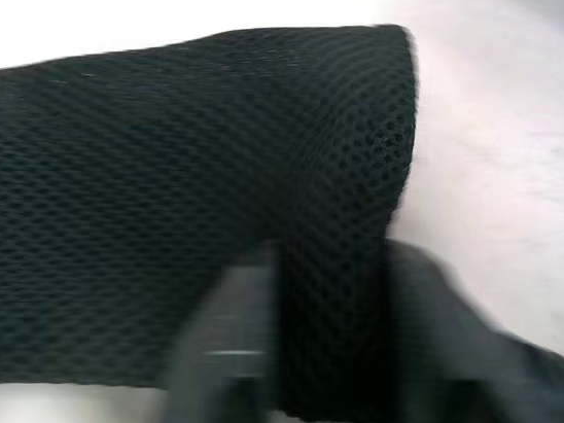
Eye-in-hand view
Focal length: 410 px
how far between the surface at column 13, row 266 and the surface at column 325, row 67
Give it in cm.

9.2

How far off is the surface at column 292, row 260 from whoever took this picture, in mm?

83

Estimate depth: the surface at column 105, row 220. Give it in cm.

10.2

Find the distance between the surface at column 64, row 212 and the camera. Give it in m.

0.105

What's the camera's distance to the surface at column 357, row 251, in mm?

80

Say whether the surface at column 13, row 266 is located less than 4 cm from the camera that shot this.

Nope.

